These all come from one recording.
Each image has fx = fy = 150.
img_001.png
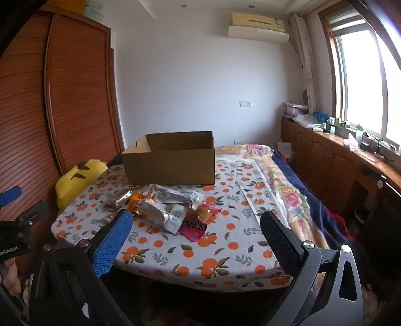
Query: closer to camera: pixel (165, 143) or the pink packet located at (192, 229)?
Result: pink packet located at (192, 229)
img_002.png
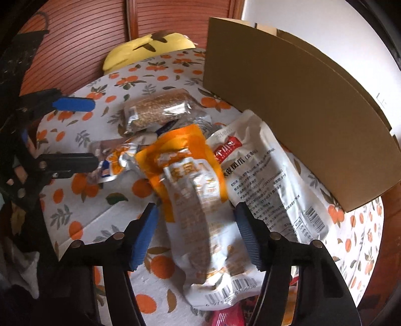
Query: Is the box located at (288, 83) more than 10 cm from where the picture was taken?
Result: yes
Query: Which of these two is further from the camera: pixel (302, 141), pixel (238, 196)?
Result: pixel (302, 141)
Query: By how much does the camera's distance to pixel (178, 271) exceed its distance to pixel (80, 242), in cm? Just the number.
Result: 4.6
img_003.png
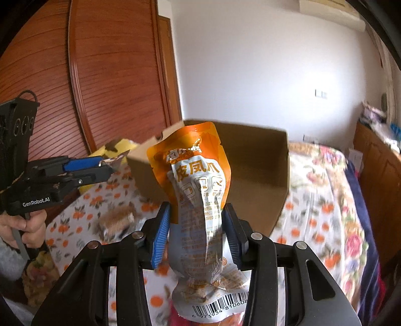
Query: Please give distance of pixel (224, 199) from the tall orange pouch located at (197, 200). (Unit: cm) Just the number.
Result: 2.4
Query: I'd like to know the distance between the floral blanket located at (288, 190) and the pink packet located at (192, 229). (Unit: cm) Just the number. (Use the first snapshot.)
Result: 75.1
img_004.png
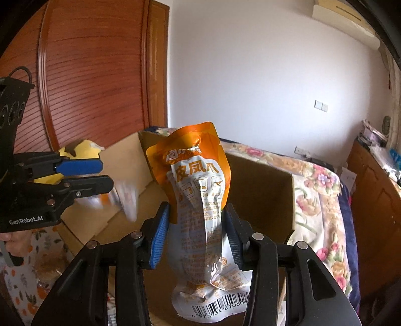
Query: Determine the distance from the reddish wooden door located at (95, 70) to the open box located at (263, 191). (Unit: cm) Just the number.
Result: 91.1
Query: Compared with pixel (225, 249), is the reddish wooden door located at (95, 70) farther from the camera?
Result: yes
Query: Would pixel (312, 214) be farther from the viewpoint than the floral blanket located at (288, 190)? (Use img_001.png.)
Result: no
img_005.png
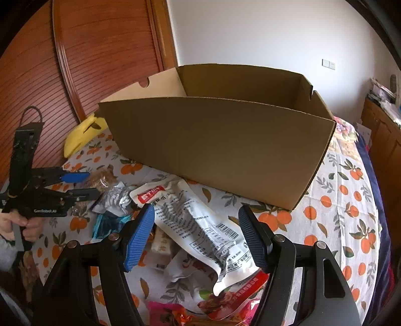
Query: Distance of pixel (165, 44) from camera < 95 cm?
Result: no
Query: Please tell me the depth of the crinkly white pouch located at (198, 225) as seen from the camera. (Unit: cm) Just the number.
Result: 14.1
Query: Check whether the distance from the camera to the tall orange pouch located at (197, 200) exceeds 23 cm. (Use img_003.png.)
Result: no
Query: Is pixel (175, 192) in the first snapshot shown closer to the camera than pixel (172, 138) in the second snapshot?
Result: no
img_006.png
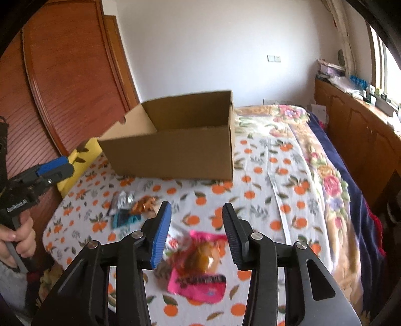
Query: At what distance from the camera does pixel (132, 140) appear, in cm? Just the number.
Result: 28.0
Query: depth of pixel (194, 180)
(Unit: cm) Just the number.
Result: 32.8
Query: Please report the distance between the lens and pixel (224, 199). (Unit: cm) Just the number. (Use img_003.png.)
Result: 11.0
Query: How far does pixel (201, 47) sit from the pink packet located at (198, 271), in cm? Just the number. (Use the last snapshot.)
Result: 204.9
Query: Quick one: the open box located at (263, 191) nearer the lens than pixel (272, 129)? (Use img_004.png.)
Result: yes
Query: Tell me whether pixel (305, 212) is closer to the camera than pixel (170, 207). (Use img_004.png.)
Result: no
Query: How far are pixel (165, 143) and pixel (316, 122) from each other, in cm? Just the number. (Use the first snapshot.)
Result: 175.3
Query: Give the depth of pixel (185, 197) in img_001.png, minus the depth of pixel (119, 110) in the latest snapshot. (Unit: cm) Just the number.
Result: -68.5
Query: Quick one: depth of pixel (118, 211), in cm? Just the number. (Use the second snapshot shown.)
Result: 12.7
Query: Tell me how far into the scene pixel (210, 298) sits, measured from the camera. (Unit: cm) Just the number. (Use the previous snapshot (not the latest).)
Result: 9.6
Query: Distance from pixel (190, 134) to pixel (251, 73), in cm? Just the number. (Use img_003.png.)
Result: 188.4
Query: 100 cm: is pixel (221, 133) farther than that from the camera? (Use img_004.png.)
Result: yes
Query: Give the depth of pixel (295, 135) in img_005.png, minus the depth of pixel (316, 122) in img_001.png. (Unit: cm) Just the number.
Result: -126.9
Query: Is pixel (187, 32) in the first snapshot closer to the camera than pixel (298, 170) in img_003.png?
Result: no
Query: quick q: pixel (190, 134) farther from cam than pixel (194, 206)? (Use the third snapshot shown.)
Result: yes
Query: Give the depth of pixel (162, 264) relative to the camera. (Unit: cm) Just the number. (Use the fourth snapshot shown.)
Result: 19.3
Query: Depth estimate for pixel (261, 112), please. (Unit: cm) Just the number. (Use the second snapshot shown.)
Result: 17.9
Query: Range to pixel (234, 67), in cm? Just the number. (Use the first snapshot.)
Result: 179.2
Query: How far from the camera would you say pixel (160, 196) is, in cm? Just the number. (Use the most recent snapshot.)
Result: 31.1
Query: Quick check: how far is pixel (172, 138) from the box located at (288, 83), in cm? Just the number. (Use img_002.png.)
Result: 13.2
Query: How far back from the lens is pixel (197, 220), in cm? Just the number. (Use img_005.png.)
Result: 14.5
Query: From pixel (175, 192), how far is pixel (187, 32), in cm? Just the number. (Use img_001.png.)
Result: 229.0
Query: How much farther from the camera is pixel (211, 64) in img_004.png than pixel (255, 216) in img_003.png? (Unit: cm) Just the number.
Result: 131.0
